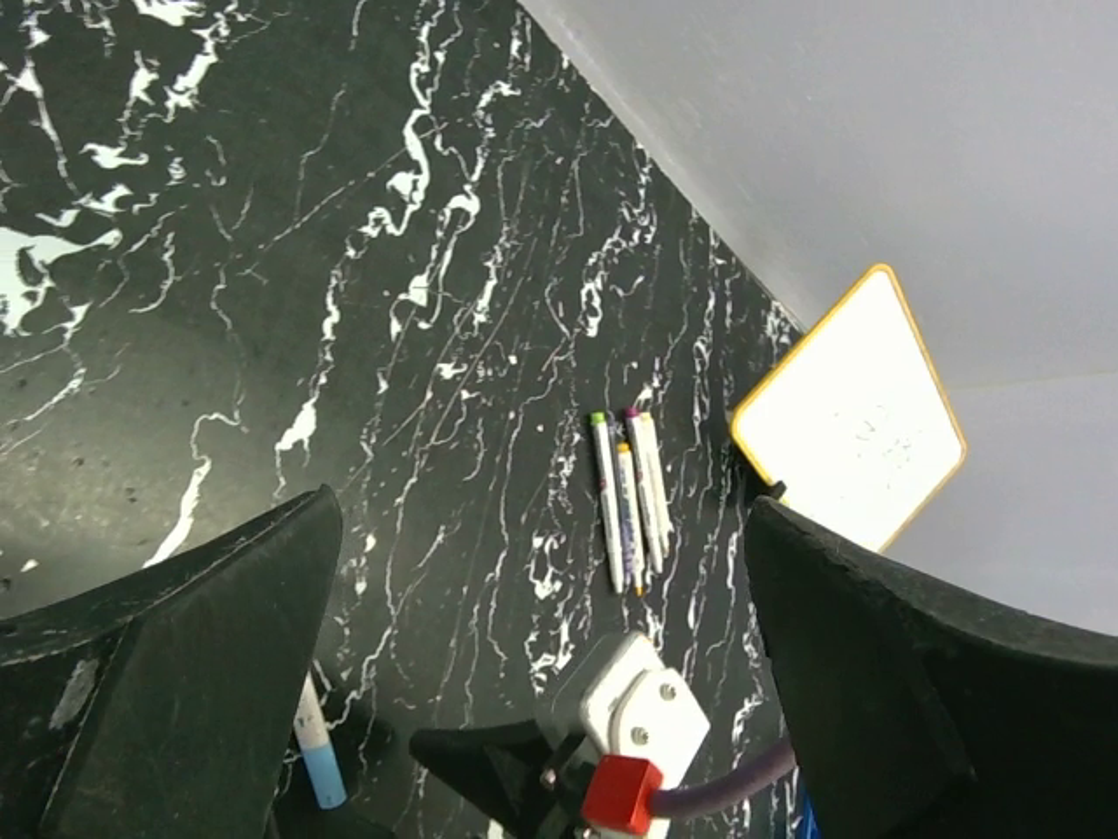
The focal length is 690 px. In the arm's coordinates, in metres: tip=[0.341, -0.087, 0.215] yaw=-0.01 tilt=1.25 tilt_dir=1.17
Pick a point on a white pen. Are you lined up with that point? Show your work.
White pen: pixel (603, 446)
Going straight down, the gripper lands at: (175, 531)
Error right in the image ≈ 0.275 m
Error up in the image ≈ 0.070 m
Image right, in the arm's axes = (cos(yaw), sin(yaw)) = (cos(-0.01), sin(-0.01)) = (1.000, -0.010)
Image up, in the arm's axes = (-sin(yaw), cos(yaw)) = (0.010, 1.000)
Move = error right × image right + error up × image up = 0.275 × (1.000, -0.010) + 0.070 × (0.010, 1.000) = (0.276, 0.067) m
New position = tip + move = (0.341, -0.087) + (0.276, 0.067) = (0.617, -0.020) m
Distance to move = √(0.276² + 0.067²) = 0.284 m
Lined up (within 0.02 m)? 0.284 ≥ 0.02, so no
